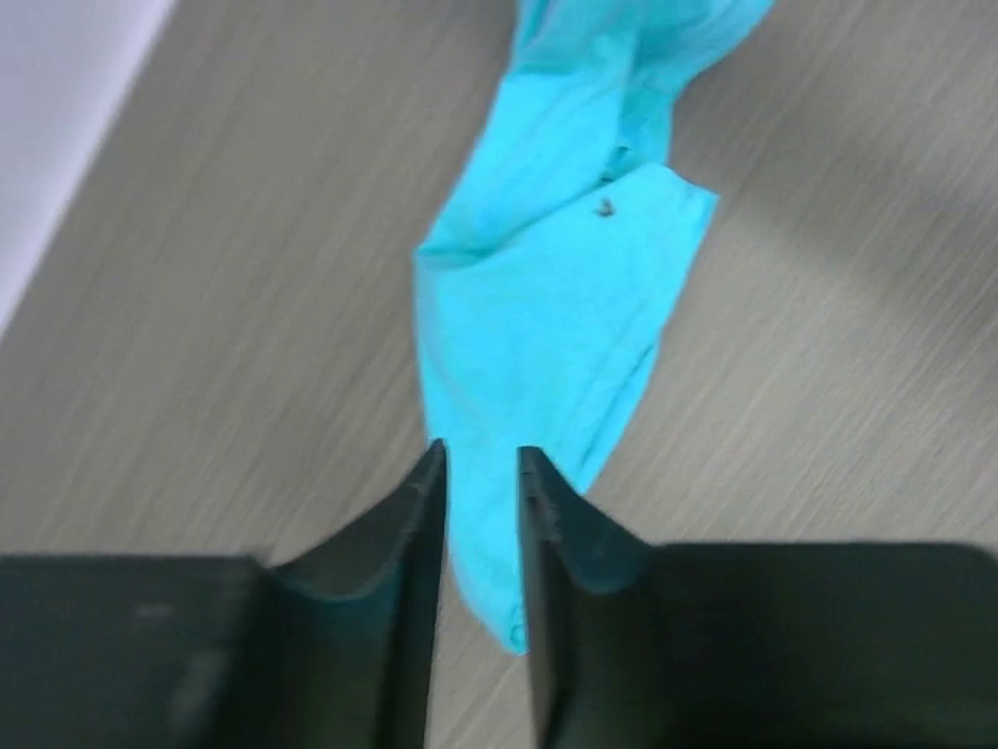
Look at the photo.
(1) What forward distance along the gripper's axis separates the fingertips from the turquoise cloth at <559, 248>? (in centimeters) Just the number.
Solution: 21.4
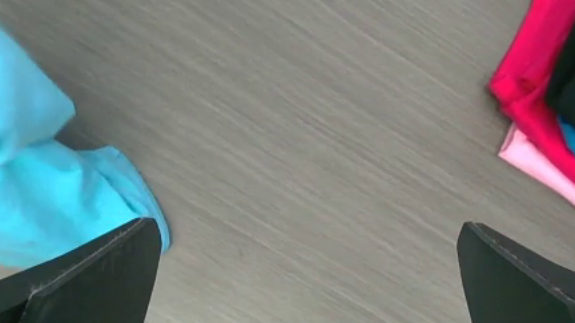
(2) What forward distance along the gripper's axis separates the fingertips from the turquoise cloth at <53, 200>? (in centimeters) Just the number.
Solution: 12.1
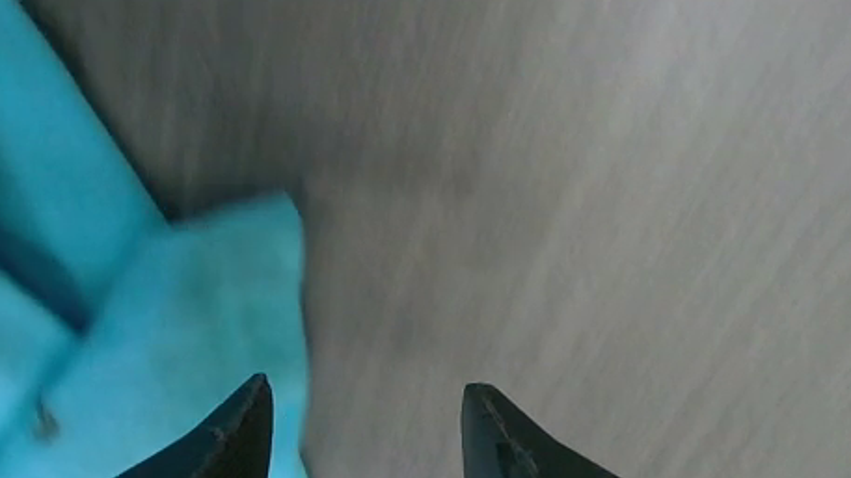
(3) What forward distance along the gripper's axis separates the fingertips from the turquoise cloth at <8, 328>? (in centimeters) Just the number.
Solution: 1.9
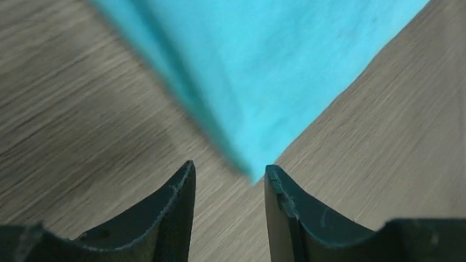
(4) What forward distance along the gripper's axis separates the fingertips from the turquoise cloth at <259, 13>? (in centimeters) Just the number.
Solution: 8.5
